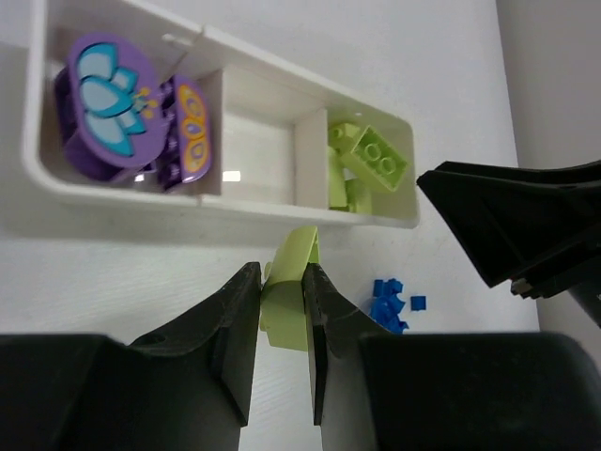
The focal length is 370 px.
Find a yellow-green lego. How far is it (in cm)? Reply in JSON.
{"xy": [362, 147], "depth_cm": 28.6}
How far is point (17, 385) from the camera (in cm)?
3.1
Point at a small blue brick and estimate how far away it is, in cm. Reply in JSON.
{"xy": [418, 301], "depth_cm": 39.7}
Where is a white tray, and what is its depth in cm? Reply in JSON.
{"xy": [272, 108], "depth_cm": 27.4}
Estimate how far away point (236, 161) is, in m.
0.27
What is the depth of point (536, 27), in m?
0.65
